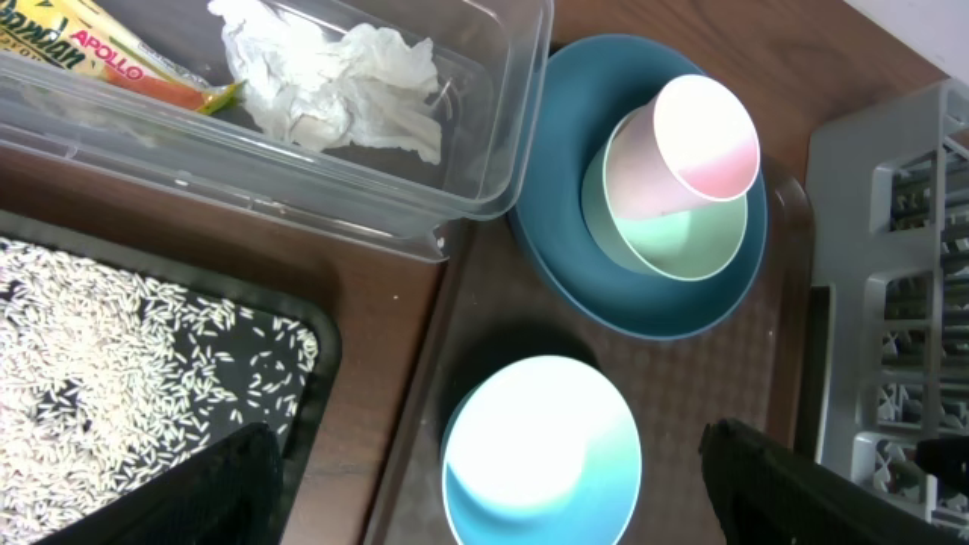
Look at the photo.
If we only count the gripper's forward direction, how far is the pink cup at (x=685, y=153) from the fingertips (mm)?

239 millimeters ahead.

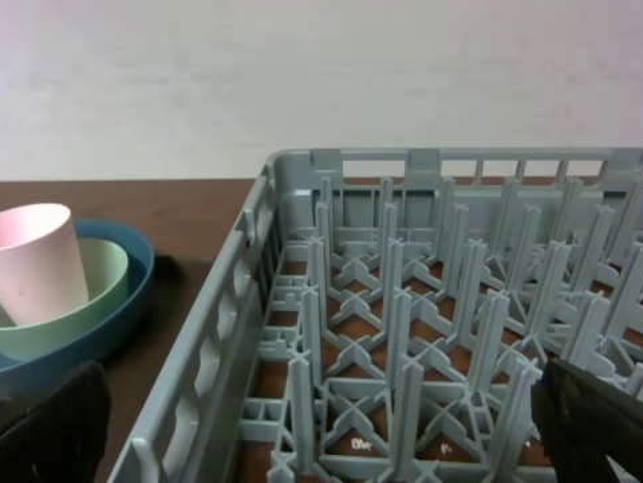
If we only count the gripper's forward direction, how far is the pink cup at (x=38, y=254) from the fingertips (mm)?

198 millimeters ahead.

